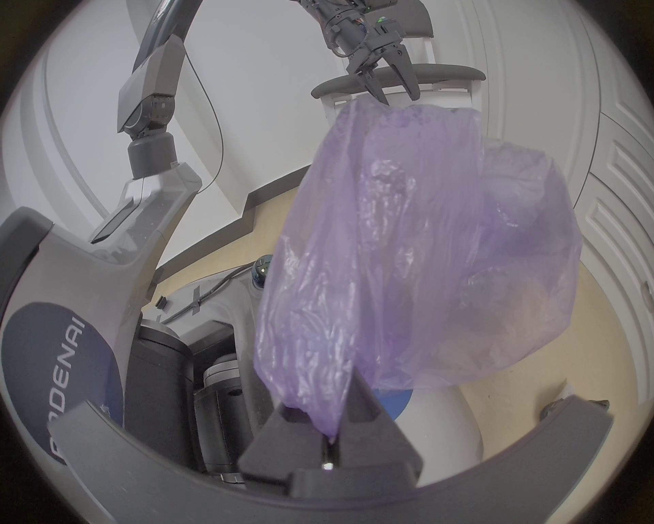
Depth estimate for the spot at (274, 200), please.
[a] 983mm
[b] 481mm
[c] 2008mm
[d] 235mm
a
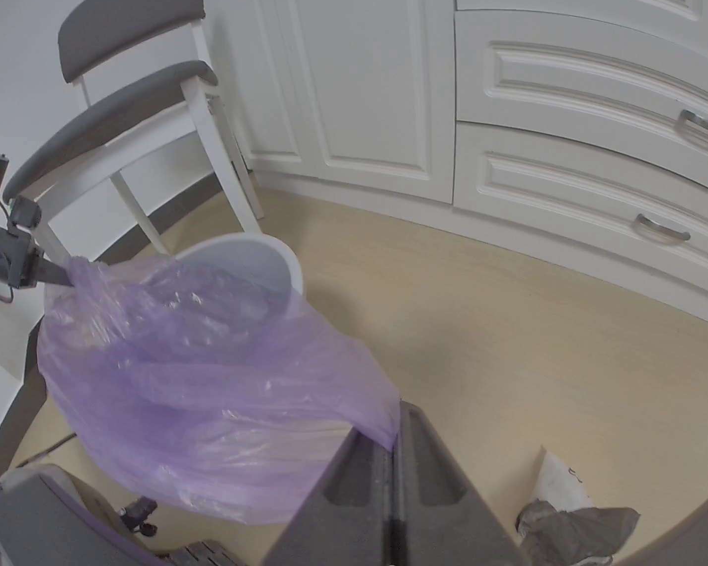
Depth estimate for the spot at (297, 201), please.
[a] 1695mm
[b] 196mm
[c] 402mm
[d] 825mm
d
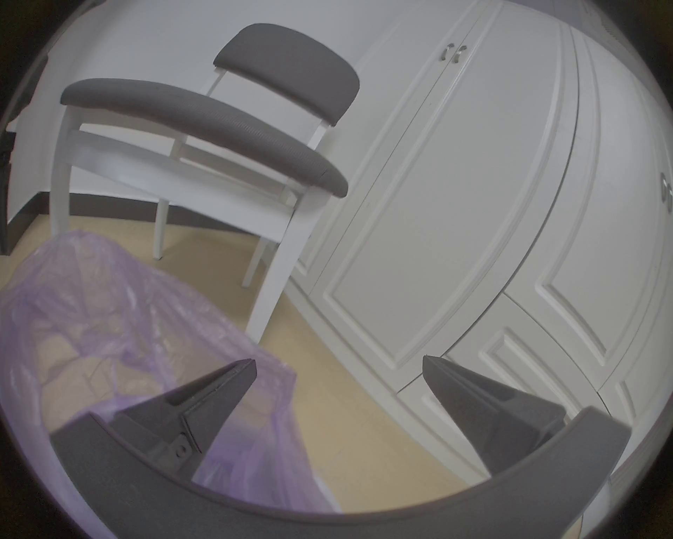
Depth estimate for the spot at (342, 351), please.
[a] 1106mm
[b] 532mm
b
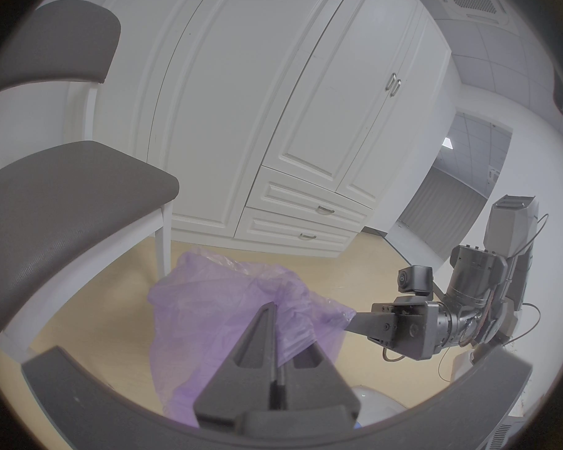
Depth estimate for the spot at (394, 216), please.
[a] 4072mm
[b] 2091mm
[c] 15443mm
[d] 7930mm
b
